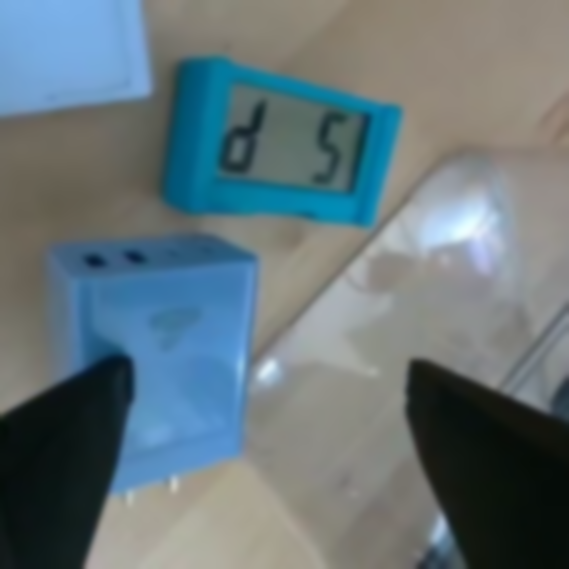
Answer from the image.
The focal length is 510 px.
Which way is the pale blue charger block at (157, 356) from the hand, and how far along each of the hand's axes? 2.3 cm left, then 0.5 cm up, then 0.1 cm forward
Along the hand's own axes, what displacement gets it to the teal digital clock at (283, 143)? 0.7 cm right, then 4.6 cm up, then 3.8 cm forward
